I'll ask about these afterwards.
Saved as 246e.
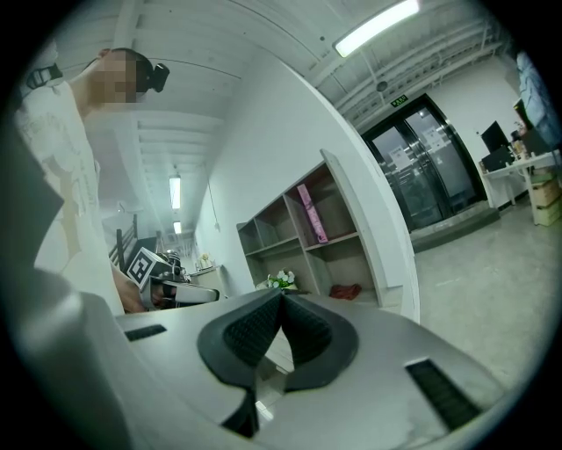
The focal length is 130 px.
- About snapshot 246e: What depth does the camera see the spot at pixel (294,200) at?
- 646 mm.
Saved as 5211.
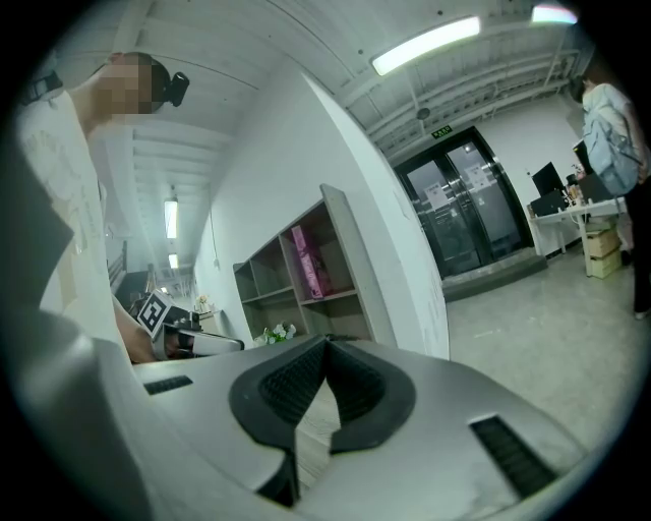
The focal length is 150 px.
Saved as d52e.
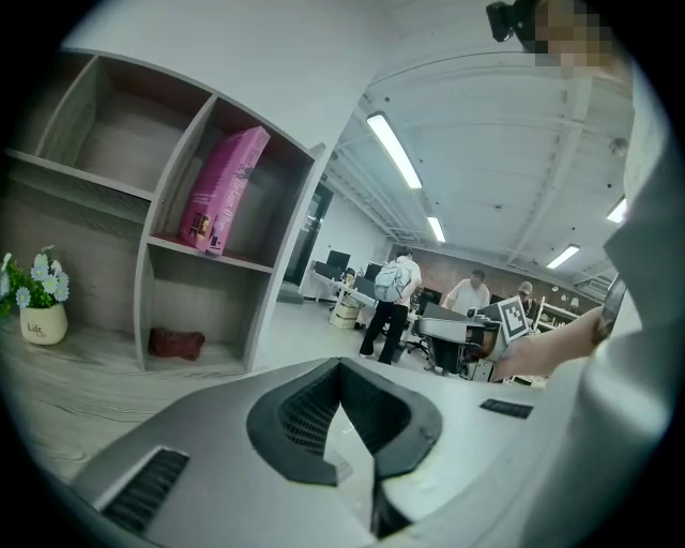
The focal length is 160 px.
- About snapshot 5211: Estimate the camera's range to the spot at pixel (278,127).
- 771 mm.
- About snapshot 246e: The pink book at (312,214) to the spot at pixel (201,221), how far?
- 3223 mm.
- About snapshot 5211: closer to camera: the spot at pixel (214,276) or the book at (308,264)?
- The book at (308,264).
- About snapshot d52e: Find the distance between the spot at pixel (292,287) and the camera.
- 3504 mm.
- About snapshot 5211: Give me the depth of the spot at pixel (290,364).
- 70 mm.
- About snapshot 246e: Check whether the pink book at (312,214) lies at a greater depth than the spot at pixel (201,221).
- No.
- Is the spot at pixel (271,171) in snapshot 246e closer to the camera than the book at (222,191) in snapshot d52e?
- No.
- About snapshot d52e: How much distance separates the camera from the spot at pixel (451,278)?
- 4305 mm.
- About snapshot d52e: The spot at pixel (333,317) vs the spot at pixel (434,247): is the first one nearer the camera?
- Yes.
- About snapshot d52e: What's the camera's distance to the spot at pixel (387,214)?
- 4068 mm.
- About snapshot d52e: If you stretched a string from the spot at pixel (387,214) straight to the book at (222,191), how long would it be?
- 4310 mm.
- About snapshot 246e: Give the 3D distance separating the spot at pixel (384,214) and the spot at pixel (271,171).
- 704 mm.
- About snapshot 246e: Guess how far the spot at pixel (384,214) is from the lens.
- 431 mm.
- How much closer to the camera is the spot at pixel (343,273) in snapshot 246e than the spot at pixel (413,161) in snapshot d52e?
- 1014 mm.
